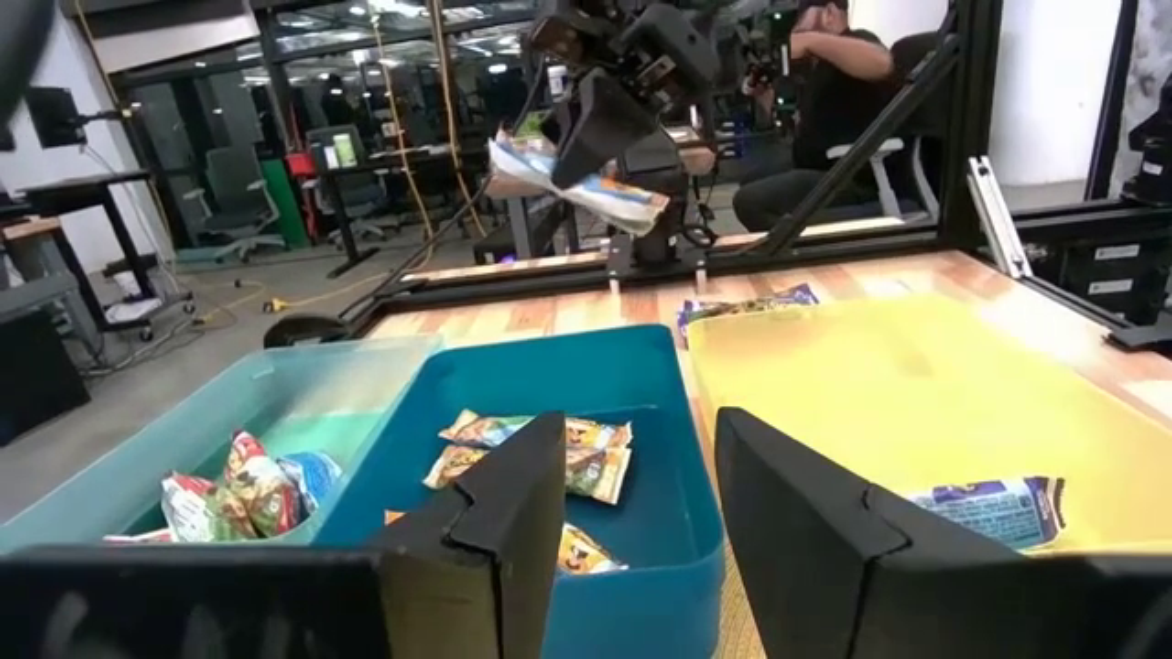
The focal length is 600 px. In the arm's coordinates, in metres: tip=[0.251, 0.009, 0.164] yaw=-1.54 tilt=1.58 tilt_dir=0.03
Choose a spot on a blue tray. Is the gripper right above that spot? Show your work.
Blue tray: pixel (641, 612)
Where the gripper would land: below the image
Offset right in the image ≈ -0.007 m
Offset up in the image ≈ 0.085 m
Image right, in the arm's axes = (cos(yaw), sin(yaw)) = (cos(-1.54), sin(-1.54)) = (0.031, -1.000)
Image up, in the arm's axes = (-sin(yaw), cos(yaw)) = (1.000, 0.031)
Move = offset right × image right + offset up × image up = -0.007 × (0.031, -1.000) + 0.085 × (1.000, 0.031) = (0.085, 0.010) m
Target = tip + move = (0.251, 0.009) + (0.085, 0.010) = (0.336, 0.019) m
Distance to move = √(0.085² + 0.010²) = 0.086 m
Lined up (within 0.02 m)? 0.086 ≥ 0.02, so no
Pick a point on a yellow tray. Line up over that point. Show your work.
Yellow tray: pixel (889, 381)
Where the gripper would land: below the image
Offset right in the image ≈ 0.199 m
Offset up in the image ≈ 0.320 m
Image right, in the arm's axes = (cos(yaw), sin(yaw)) = (cos(-1.54), sin(-1.54)) = (0.031, -1.000)
Image up, in the arm's axes = (-sin(yaw), cos(yaw)) = (1.000, 0.031)
Move = offset right × image right + offset up × image up = 0.199 × (0.031, -1.000) + 0.320 × (1.000, 0.031) = (0.326, -0.189) m
Target = tip + move = (0.251, 0.009) + (0.326, -0.189) = (0.577, -0.180) m
Distance to move = √(0.326² + (-0.189)²) = 0.377 m
Lined up before the move (within 0.02 m)? 0.377 ≥ 0.02, so no
